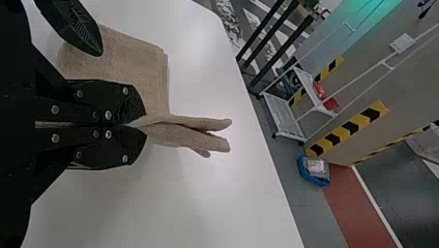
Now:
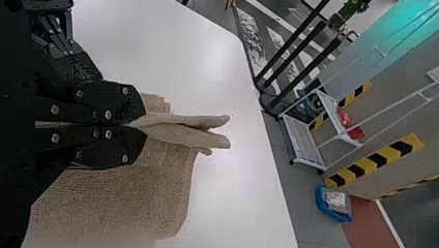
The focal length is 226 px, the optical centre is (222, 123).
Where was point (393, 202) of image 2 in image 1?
[366, 166]
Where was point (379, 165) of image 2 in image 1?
[352, 132]
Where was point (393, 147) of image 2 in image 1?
[364, 114]
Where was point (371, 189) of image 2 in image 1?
[346, 155]
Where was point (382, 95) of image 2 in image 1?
[353, 67]
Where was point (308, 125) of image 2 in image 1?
[287, 101]
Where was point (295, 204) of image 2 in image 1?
[280, 173]
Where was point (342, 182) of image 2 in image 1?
[320, 151]
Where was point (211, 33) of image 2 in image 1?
[192, 12]
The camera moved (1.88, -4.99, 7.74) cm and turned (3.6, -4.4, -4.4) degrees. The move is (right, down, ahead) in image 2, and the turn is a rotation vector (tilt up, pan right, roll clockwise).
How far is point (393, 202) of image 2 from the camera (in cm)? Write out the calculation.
Same point in image 1: (366, 166)
Lens distortion: small
With the camera's turn undone = (366, 166) rotated by (-3.6, 4.4, 4.4) degrees = (390, 196)
Disparity in y = 196 - 202 = -6 px, too small to triangulate
Estimated depth ≈ 275.5 cm
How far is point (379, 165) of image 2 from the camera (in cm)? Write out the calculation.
Same point in image 1: (352, 132)
Lens distortion: small
With the camera's turn undone = (352, 132) rotated by (-3.6, 4.4, 4.4) degrees = (375, 158)
Disparity in y = 158 - 165 = -7 px, too small to triangulate
Estimated depth ≈ 177.7 cm
